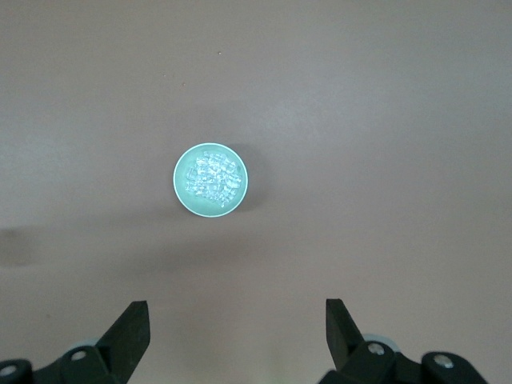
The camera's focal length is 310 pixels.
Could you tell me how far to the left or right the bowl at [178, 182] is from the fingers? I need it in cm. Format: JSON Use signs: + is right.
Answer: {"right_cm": -13.3}
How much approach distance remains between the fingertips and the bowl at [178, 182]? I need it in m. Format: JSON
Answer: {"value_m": 0.417}
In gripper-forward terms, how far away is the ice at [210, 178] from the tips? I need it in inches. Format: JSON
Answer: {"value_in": 16.8}
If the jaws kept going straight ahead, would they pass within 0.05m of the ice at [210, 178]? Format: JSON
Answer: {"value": false}
